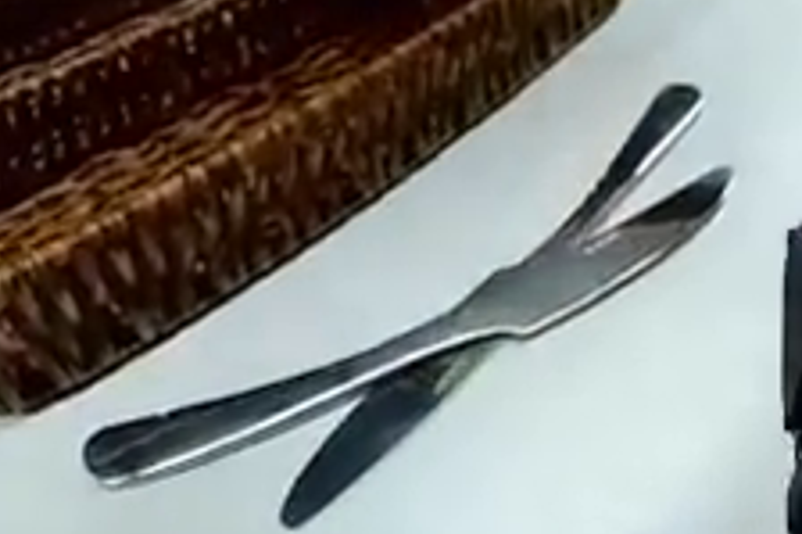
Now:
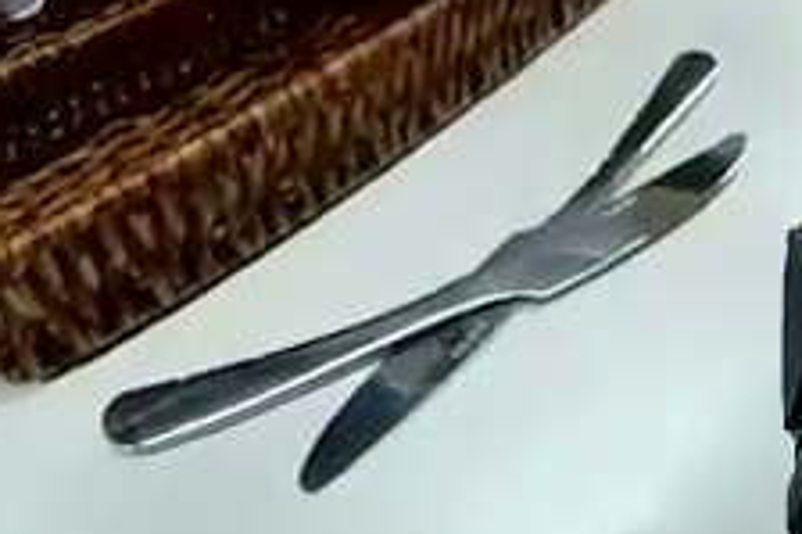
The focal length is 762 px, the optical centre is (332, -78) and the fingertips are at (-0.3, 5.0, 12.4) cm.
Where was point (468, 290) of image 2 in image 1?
[449, 327]
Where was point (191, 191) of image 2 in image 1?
[171, 227]
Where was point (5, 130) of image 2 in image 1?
out of view
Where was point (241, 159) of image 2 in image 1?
[221, 195]
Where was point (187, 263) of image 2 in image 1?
[168, 299]
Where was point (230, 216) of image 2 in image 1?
[210, 253]
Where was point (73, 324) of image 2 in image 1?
[53, 358]
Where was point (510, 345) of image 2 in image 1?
[491, 382]
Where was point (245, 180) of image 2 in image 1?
[225, 216]
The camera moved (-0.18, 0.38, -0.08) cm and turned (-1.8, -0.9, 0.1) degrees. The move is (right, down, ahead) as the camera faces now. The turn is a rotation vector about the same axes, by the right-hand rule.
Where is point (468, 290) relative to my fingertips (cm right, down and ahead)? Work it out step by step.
Match in image 1: (449, 327)
Lens distortion: too large to triangulate
Estimated depth ≈ 20.4 cm
Right of the camera ≈ 4.0 cm
Down from the camera ≈ 10.9 cm
From the fingertips = (right, down, depth) − fingertips = (4.0, 10.9, 20.4) − (-0.3, 5.0, 12.4) = (4.3, 5.9, 8.0) cm
Would closing now pinch that exact spot? no
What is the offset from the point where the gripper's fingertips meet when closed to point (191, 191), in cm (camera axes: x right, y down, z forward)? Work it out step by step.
Match in image 1: (171, 227)
Lens distortion: too large to triangulate
Estimated depth ≈ 19.8 cm
Right of the camera ≈ -3.9 cm
Down from the camera ≈ 7.4 cm
From the fingertips = (right, down, depth) − fingertips = (-3.9, 7.4, 19.8) − (-0.3, 5.0, 12.4) = (-3.6, 2.4, 7.4) cm
Would closing now pinch that exact spot? no
